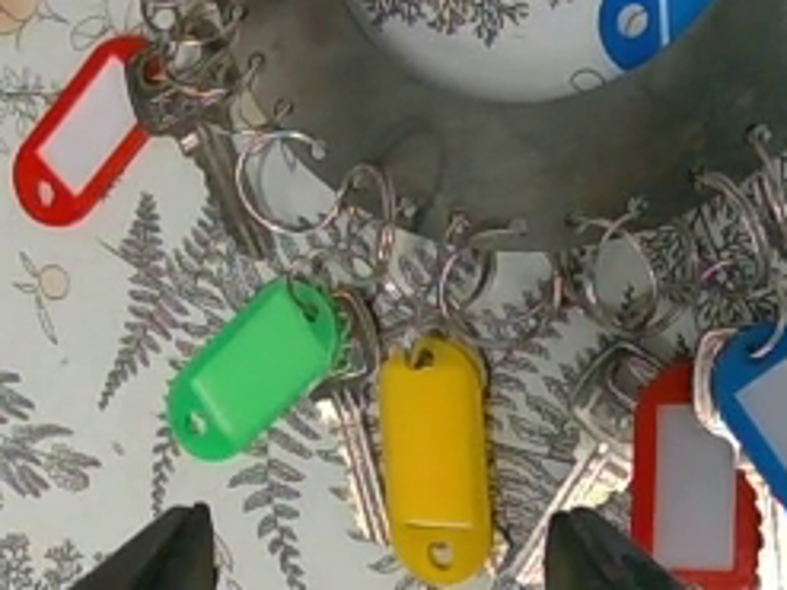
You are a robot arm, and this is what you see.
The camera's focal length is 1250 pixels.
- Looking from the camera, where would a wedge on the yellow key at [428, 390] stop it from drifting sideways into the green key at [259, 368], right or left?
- Left.
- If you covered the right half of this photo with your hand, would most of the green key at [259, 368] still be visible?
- Yes.
